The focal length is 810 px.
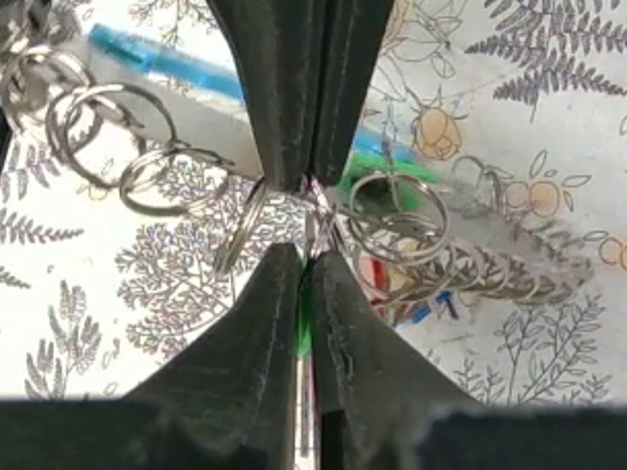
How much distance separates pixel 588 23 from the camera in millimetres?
289

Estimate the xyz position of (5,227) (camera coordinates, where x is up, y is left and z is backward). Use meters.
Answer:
(0.003, 0.115, -0.301)

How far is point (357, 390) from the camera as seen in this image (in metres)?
0.08

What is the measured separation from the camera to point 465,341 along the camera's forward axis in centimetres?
28.7

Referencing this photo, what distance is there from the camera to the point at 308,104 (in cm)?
13.4

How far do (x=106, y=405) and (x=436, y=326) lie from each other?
25.9cm

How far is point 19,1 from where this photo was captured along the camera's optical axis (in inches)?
11.96

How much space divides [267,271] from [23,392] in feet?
0.66

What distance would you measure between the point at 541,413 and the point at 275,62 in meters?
0.10

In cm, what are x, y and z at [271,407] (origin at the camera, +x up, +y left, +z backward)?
(-1.7, 0.4, -8.0)

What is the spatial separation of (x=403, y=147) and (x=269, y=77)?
16.4 cm

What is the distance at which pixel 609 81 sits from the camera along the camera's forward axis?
0.944 ft

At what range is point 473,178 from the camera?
0.29 meters

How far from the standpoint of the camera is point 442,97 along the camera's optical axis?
292 millimetres

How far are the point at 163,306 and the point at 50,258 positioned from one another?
0.05 meters

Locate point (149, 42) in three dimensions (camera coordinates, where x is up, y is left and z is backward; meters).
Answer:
(0.072, 0.061, -0.298)

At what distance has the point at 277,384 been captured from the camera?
8.9 centimetres
